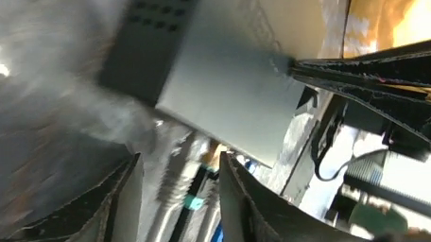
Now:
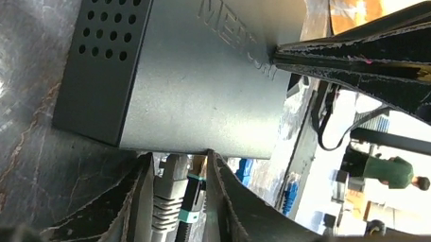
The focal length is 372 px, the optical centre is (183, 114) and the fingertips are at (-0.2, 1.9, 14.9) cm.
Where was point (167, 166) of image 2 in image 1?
[184, 146]
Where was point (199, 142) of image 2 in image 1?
[217, 127]
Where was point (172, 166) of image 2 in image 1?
[188, 147]
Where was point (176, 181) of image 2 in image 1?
[190, 160]
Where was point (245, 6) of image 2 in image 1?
[276, 13]
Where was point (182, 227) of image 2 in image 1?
[185, 212]
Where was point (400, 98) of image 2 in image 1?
[407, 116]
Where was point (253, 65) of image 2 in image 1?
[273, 72]
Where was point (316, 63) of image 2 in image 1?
[332, 78]
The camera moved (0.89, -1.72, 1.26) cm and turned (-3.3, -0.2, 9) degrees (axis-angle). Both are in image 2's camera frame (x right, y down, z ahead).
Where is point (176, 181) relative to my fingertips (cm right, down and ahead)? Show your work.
In image 1: (190, 160)
Lens distortion: small
With the camera's turn undone = (190, 160) rotated by (3.3, 0.2, -9) degrees = (197, 137)
Parallax in y = 137 - 181 = -44 px
Pixels from centre = 137 - 114 = 23 px
Depth = (focal length * move down - pixels from centre * move ahead) / parallax = (372 * (-1.72) - 23 * 1.26) / (-44) = (-639.84 - 28.98) / (-44) = -668.82 / (-44) = 15.2 cm
Right of the camera = (x - centre x) * depth / focal length = (176 - 183) * 15.2 / 372 = -0.3 cm
Down from the camera = (y - centre y) * depth / focal length = (181 - 114) * 15.2 / 372 = 2.7 cm
Offset = (right, down, depth) - fingertips = (-0.3, 2.7, 15.2) - (-0.2, 1.9, 14.9) = (-0.1, 0.8, 0.3) cm
Would closing now pinch that exact spot? yes
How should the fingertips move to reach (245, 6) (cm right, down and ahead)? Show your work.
In image 1: (276, 13)
Lens distortion: small
With the camera's turn undone = (276, 13) rotated by (3.3, 0.2, -9) degrees = (260, -24)
Parallax in y = -24 - 6 = -30 px
Pixels from centre = -24 - 114 = -138 px
Depth = (focal length * move down - pixels from centre * move ahead) / parallax = (372 * (-1.72) - (-138) * 1.26) / (-30) = (-639.84 - (-173.88)) / (-30) = -465.96 / (-30) = 15.5 cm
Right of the camera = (x - centre x) * depth / focal length = (245 - 183) * 15.5 / 372 = 2.6 cm
Down from the camera = (y - centre y) * depth / focal length = (6 - 114) * 15.5 / 372 = -4.5 cm
Offset = (right, down, depth) - fingertips = (2.6, -4.5, 15.5) - (-0.2, 1.9, 14.9) = (2.8, -6.4, 0.6) cm
Would closing now pinch that exact spot? no
